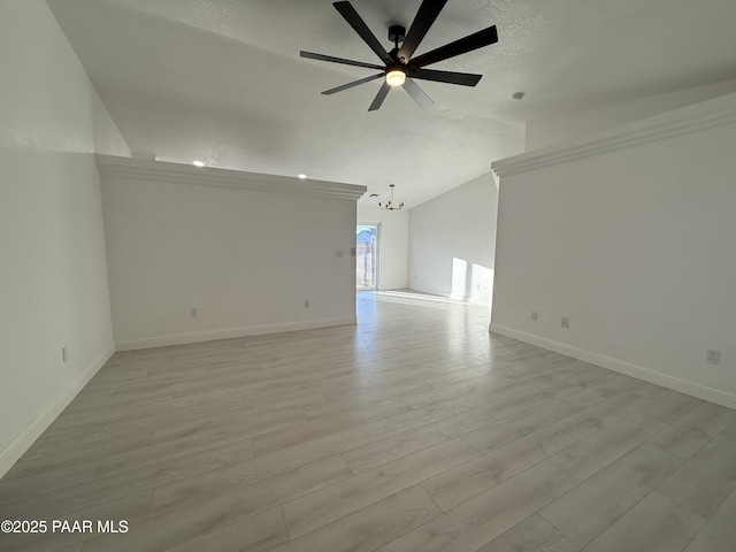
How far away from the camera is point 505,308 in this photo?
4.14 m

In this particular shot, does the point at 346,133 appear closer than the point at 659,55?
No

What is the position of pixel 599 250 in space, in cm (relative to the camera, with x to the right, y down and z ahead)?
(254, -28, 309)

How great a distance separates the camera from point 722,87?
8.82 ft

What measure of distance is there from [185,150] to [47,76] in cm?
258

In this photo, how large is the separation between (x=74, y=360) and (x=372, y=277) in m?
7.42

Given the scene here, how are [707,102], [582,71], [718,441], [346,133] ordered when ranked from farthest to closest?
1. [346,133]
2. [582,71]
3. [707,102]
4. [718,441]

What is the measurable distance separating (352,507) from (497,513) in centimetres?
68

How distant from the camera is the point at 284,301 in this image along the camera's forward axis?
4250 millimetres

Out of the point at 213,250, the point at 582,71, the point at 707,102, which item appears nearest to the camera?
the point at 707,102

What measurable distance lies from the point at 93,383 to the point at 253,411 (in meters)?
1.67

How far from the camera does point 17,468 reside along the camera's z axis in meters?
1.57

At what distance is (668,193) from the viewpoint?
261cm

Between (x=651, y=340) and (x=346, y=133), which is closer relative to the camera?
(x=651, y=340)

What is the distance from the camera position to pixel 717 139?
2346 mm

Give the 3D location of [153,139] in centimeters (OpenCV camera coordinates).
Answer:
(-329, -209, 434)

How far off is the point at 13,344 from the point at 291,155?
4200mm

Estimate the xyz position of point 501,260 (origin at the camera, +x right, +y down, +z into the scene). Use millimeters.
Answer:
(1993, -231, 4199)

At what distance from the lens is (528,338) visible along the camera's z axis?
380 cm

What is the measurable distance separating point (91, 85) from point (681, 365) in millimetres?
6490

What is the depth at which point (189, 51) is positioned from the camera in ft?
9.10

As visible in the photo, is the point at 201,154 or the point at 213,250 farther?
the point at 201,154

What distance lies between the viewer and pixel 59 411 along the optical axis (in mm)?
2082
